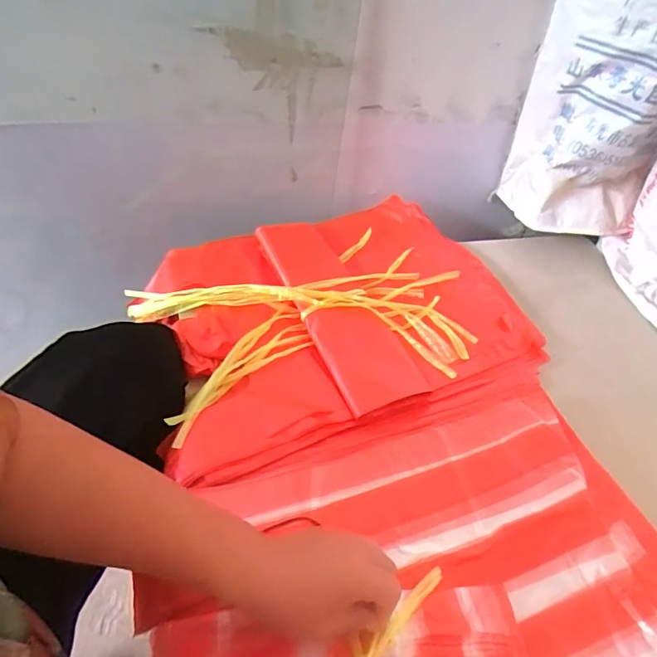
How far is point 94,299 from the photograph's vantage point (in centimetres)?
106.2

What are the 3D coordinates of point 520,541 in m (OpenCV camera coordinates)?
(0.198, 0.219, 0.477)

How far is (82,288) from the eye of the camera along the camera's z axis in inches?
40.88

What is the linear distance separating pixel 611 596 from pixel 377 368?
33.2cm

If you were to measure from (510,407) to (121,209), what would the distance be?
76.7 cm

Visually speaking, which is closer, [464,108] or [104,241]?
[464,108]

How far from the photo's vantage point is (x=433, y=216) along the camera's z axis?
950 mm

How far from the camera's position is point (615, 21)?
63.5cm

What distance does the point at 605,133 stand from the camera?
71.2cm

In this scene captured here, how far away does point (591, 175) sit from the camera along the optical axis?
2.530 ft

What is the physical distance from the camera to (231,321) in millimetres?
626

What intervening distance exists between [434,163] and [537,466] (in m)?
0.57

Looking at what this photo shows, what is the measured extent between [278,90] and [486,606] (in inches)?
26.50

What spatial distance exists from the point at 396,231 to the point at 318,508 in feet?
1.56

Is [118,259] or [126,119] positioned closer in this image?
[126,119]

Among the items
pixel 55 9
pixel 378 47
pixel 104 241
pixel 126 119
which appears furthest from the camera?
pixel 104 241

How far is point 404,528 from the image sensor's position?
1.570 ft

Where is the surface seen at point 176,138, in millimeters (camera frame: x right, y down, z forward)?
(-250, -312, 763)

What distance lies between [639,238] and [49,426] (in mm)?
896

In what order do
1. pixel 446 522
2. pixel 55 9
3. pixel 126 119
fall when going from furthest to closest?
pixel 126 119 > pixel 55 9 > pixel 446 522

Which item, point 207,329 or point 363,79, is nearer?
point 207,329

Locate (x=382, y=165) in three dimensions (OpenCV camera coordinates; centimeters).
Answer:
(9.6, -29.3, 83.4)

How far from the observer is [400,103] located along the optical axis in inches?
29.37
